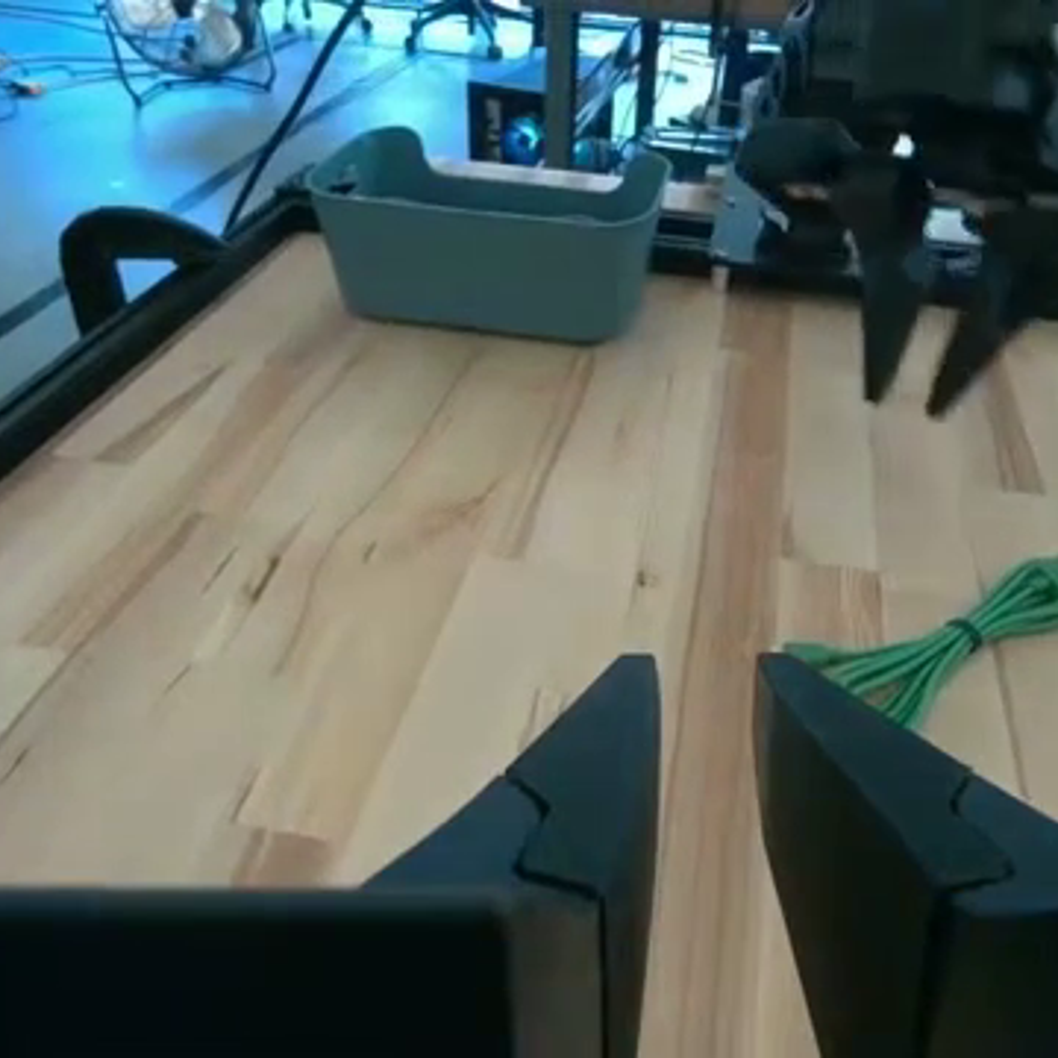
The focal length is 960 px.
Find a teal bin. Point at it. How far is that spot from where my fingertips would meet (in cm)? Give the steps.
Where the fingertips would meet: at (711, 705), depth ≈ 11.0 cm
Teal bin: at (483, 254), depth ≈ 55.9 cm
Forward = object depth − fingertip depth = 55.9 − 11.0 = 44.9 cm
Right of the fingertips ≈ -9.2 cm
Down from the fingertips ≈ -18.6 cm
Distance = √(forward² + right² + down²) = √(44.9² + (-9.2)² + (-18.6)²) = 49.5 cm
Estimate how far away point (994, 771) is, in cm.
34.6
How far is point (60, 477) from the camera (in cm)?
45.5
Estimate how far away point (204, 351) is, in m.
0.562
